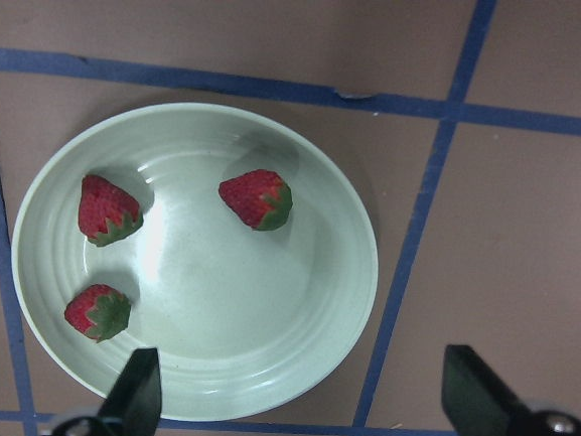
From where the picture was taken, the plate is about 28.5 centimetres away.
The width across the plate works out to 19.2 centimetres.
